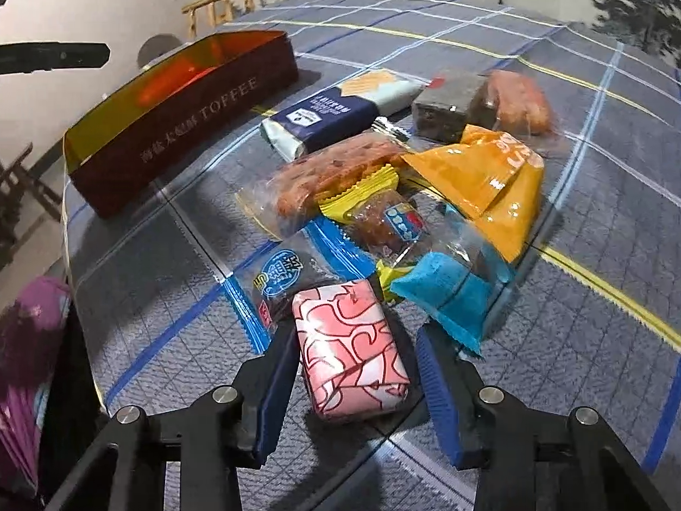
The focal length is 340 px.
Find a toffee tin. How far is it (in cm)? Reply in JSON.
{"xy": [181, 126], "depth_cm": 23.5}
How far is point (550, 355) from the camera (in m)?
0.114
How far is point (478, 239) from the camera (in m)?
0.130
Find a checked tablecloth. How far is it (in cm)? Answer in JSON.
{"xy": [626, 213], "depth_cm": 14.7}
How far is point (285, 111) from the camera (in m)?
0.230
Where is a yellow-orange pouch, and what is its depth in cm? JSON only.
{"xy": [491, 186], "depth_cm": 13.7}
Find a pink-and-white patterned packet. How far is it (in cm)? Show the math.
Position in the image: (352, 354)
Edges: (301, 361), (396, 342)
Apparent span = sqrt((396 - 301)^2 + (361 - 342)^2) = 97 px
True span ≈ 3.2 cm
Depth = focal length * true span / apparent span = 340 * 3.2 / 97 = 11.2 cm
